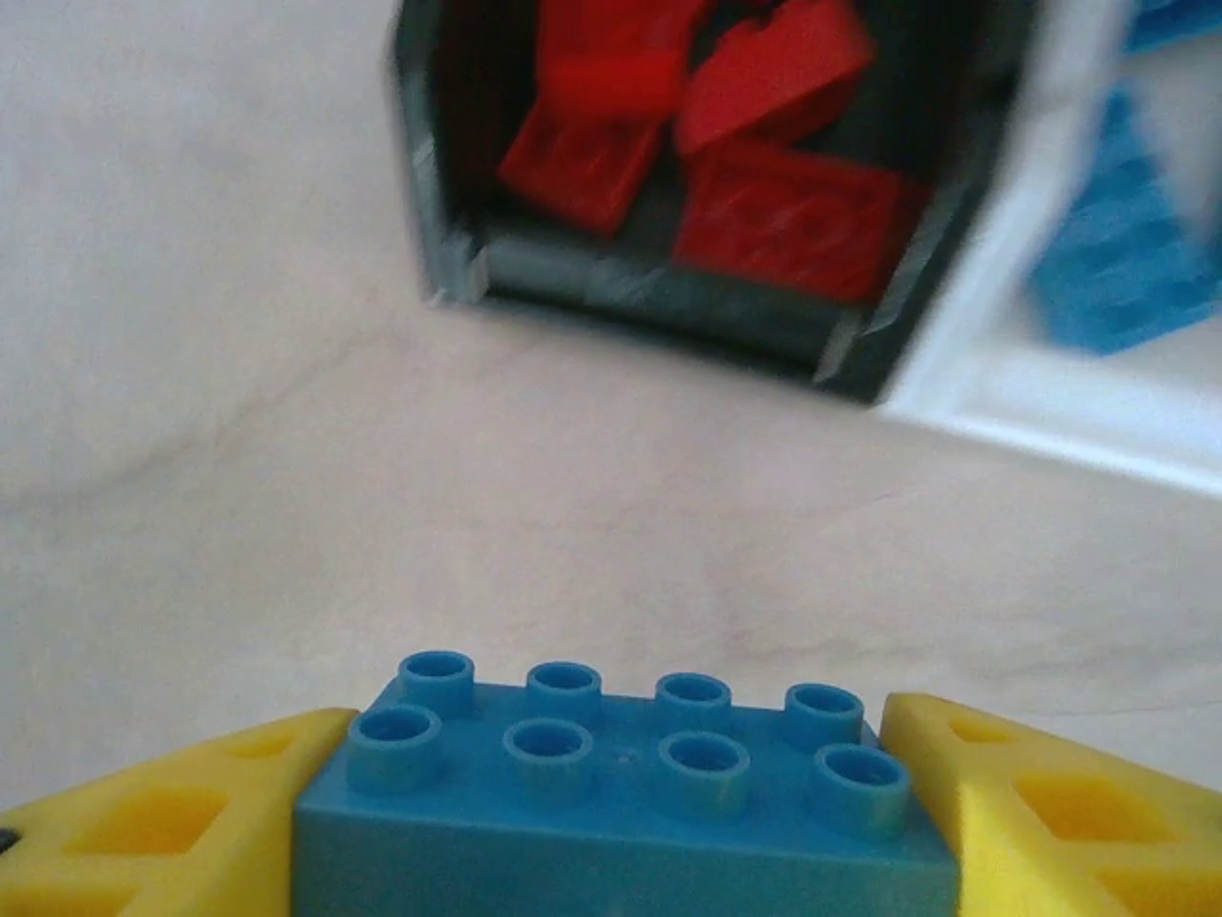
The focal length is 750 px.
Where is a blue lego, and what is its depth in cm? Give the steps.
Location: (554, 797)
Endpoints: (314, 784), (907, 784)
Apparent size = 907 - 314 = 593 px
Real size: about 5.9 cm
Depth = focal length * real size / apparent size = 750 * 5.9 / 593 = 7.5 cm
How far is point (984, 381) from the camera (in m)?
0.169
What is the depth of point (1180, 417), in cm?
16.5
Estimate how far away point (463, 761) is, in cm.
7.9
